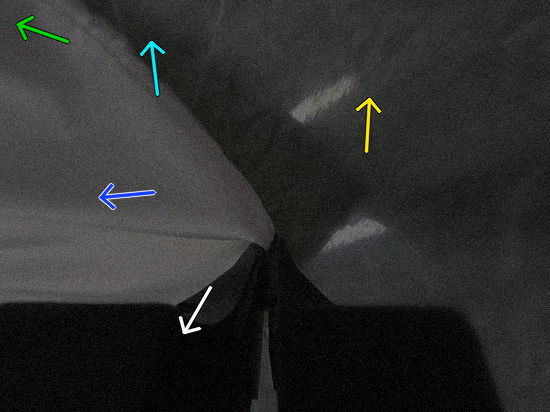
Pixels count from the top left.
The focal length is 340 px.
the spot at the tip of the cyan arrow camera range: 21.0 cm
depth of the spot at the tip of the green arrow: 22.4 cm
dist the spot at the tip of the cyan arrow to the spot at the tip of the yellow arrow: 14.1 cm
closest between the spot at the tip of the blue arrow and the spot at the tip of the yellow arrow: the spot at the tip of the yellow arrow
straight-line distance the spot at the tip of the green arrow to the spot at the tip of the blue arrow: 12.3 cm
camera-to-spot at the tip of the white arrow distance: 3.9 cm
